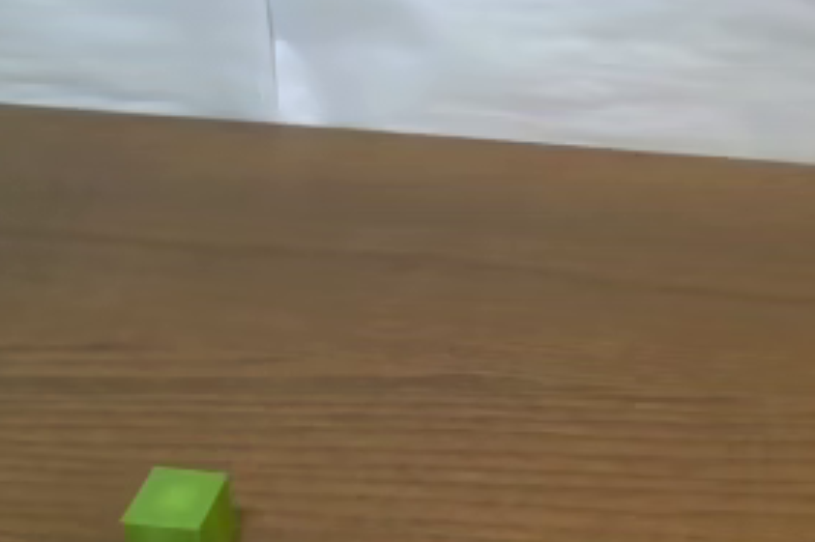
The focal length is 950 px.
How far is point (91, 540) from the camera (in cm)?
33.0
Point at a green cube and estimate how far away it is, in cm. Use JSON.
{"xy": [178, 520], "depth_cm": 30.2}
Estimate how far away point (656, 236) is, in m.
0.537
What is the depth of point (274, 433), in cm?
38.2
